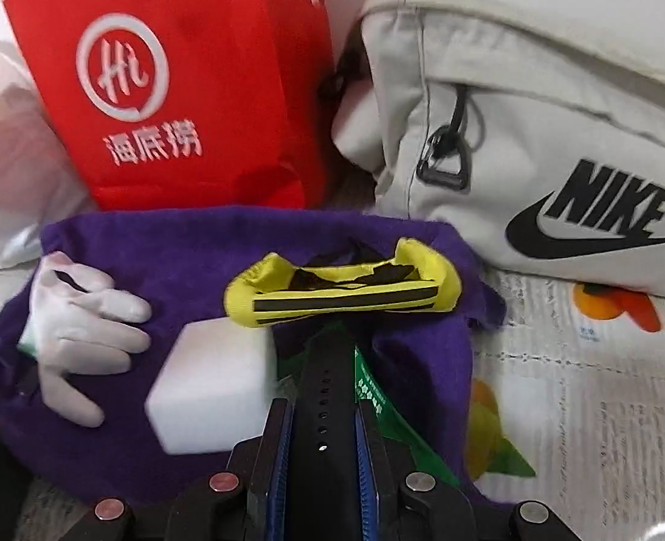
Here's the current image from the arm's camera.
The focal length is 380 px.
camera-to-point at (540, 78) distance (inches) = 6.5
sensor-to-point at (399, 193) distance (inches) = 9.4
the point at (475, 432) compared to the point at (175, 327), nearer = point at (475, 432)
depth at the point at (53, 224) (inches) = 11.1
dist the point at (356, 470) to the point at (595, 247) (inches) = 8.2
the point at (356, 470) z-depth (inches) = 3.5
